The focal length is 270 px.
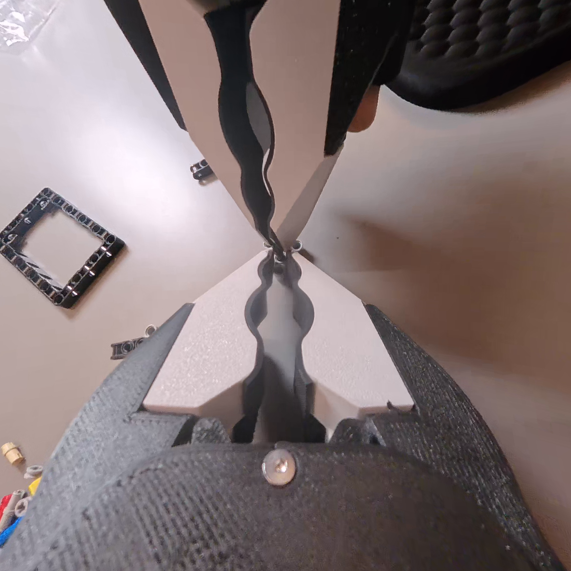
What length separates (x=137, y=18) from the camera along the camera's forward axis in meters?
0.08

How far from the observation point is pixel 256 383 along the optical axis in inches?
2.86

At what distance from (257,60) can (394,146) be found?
130 mm

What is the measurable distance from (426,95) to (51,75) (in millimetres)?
343

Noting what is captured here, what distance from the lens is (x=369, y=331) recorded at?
86 millimetres

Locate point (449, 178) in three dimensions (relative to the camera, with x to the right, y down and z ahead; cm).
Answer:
(9.8, -6.4, 16.4)

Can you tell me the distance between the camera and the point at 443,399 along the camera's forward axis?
0.07 meters

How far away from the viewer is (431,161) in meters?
0.17

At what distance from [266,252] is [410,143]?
0.13 meters

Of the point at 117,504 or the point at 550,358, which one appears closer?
the point at 117,504

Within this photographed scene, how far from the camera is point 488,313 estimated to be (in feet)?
0.45

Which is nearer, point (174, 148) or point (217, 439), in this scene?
point (217, 439)

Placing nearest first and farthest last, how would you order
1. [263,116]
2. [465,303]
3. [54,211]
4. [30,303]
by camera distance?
[263,116]
[465,303]
[30,303]
[54,211]

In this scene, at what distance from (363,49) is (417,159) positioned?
0.410 ft

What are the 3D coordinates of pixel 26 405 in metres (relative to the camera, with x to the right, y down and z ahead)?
(-0.151, 0.070, 0.160)

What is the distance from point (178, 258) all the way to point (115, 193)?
0.08 metres

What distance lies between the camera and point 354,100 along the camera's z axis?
2.94 inches

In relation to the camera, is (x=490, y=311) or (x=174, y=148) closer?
(x=490, y=311)

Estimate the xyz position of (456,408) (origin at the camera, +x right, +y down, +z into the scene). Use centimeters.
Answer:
(4.0, 2.9, 6.5)

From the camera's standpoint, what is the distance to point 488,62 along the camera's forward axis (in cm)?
16.2

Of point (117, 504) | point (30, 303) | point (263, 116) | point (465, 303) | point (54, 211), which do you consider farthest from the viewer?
point (54, 211)

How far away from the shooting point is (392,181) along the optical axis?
169 mm

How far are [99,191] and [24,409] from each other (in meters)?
0.15
